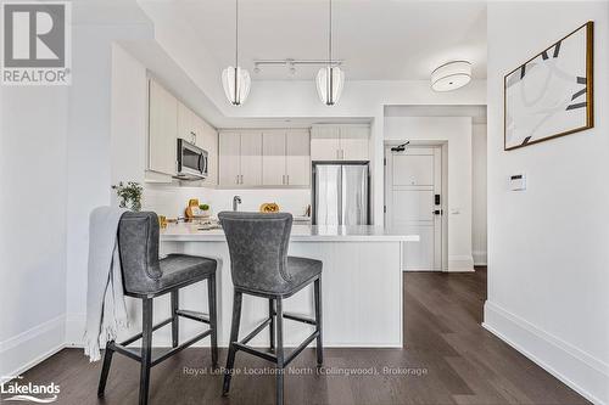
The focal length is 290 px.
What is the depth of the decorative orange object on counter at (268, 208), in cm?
427.3
